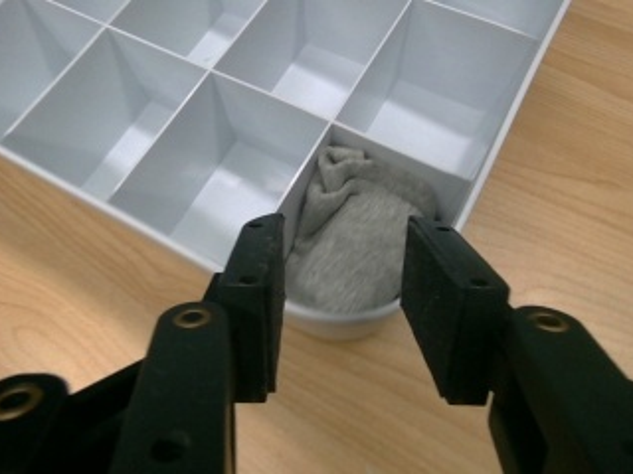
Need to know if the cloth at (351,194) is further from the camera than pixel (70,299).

no

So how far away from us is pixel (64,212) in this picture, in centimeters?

Depth: 23.3 cm.

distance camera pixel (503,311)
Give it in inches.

Around 2.8 in.

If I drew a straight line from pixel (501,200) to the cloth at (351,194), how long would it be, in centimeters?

Around 8.7 cm.

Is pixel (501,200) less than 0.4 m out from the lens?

yes

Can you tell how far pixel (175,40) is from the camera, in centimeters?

25.1 cm.

